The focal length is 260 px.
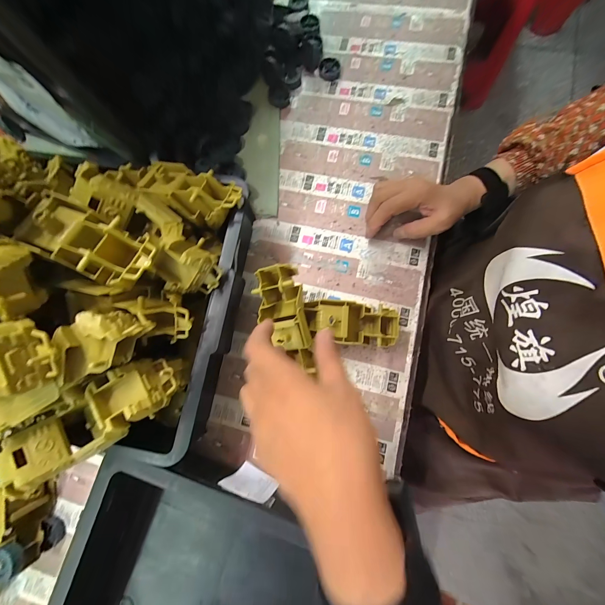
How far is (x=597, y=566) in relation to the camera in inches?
36.90

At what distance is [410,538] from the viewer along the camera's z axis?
6.91 inches

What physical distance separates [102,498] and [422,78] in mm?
736

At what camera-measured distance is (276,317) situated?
34.6cm

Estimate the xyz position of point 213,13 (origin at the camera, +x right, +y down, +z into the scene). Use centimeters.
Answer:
(-13.7, -44.5, 39.4)

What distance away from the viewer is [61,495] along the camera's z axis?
1.195ft

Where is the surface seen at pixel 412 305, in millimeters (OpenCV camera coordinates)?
(164, 4, 382)

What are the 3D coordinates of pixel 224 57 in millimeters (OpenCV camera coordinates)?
(-130, -406, 425)

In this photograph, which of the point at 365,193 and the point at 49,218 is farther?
the point at 365,193

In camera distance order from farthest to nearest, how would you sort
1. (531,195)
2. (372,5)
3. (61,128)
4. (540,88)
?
(540,88) > (372,5) > (61,128) > (531,195)

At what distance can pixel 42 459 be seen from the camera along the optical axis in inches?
9.31

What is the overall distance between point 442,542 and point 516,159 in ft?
4.511

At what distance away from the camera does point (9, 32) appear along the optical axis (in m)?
0.226

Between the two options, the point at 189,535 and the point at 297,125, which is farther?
the point at 297,125

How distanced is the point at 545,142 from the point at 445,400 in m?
0.359

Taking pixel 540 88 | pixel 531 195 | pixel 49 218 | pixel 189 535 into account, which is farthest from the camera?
pixel 540 88

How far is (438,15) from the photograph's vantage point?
1.420 feet

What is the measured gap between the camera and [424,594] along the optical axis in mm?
154

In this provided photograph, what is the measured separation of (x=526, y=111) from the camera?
114.7 cm

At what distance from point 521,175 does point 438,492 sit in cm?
51.2

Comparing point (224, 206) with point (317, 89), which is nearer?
point (224, 206)

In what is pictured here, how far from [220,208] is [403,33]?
47.1cm

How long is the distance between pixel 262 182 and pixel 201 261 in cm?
23.1
